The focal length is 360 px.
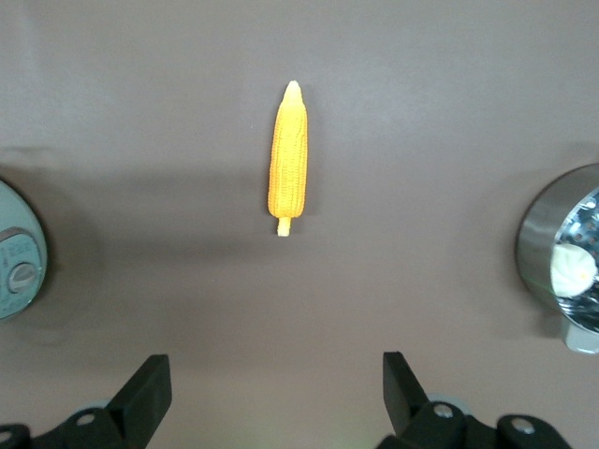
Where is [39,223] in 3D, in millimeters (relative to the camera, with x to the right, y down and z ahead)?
(-393, -4, 538)

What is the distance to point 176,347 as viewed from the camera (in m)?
0.592

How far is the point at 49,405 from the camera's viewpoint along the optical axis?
619 mm

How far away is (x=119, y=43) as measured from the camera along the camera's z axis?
1.571 feet

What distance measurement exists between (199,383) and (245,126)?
1.410 feet

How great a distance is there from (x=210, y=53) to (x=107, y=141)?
0.191 m

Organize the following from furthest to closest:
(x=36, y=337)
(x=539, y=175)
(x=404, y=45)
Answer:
(x=36, y=337)
(x=539, y=175)
(x=404, y=45)

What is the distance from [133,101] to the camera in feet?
1.631

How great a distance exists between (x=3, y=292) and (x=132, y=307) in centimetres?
16.9

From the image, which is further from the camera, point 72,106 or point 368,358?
point 368,358

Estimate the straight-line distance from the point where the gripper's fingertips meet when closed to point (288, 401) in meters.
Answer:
0.515

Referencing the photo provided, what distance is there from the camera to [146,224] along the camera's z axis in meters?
0.541

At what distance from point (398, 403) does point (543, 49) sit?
0.547 metres

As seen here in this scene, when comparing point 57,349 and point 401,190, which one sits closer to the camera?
point 401,190

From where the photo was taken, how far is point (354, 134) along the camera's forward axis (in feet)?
1.671

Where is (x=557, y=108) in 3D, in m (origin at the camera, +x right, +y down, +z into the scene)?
(0.356, -0.164, 0.499)

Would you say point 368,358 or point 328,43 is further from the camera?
point 368,358

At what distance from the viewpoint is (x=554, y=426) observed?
63.2cm

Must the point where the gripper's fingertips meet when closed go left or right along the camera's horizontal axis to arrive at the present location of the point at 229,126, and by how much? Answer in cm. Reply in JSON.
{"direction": "left", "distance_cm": 9.0}

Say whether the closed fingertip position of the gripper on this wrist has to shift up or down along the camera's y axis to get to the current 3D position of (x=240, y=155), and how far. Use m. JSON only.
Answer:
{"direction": "up", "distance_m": 0.160}

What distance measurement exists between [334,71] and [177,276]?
380 mm

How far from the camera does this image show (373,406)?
0.622 meters

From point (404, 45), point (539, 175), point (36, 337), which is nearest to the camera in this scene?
point (404, 45)

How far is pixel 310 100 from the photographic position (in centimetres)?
49.8

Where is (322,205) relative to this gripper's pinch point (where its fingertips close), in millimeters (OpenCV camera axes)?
(41, -90, 371)

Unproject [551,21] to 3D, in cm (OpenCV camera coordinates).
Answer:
(32.8, -27.0, 47.2)

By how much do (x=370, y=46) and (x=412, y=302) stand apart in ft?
1.255
